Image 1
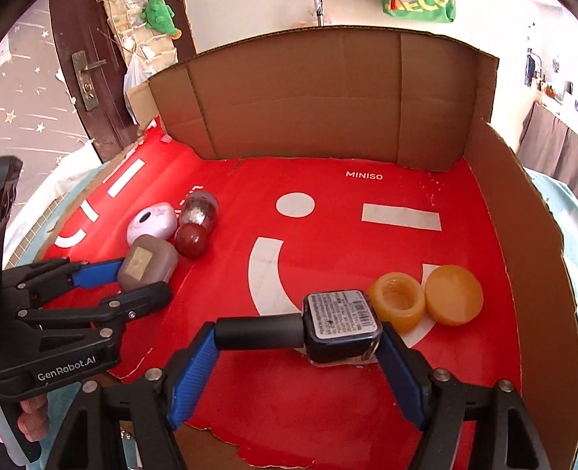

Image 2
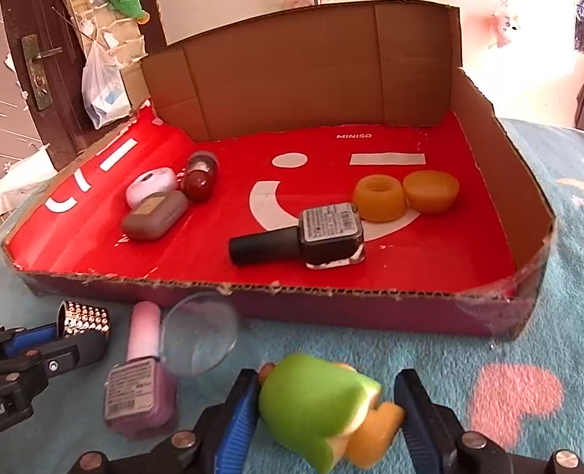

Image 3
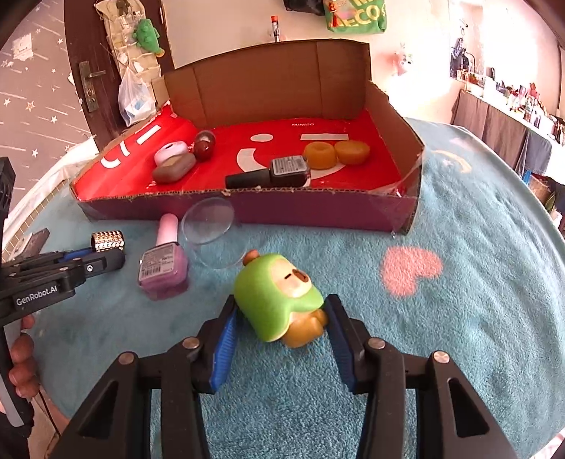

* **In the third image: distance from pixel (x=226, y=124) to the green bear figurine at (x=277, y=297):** 38 centimeters
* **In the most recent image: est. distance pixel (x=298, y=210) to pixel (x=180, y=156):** 19 centimeters
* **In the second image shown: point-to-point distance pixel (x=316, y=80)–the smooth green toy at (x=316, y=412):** 32 centimeters
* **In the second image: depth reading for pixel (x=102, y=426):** 13 centimeters
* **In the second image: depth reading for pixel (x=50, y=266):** 23 centimeters
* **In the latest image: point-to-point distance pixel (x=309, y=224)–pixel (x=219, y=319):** 10 centimeters
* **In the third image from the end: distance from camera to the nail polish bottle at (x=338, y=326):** 10 centimeters
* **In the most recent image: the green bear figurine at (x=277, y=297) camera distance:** 9 centimeters
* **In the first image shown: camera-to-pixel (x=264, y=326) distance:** 10 centimeters
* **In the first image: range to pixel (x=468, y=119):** 16 centimeters
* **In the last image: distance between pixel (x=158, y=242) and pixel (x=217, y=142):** 21 centimeters
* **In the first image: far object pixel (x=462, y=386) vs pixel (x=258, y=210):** pixel (x=258, y=210)
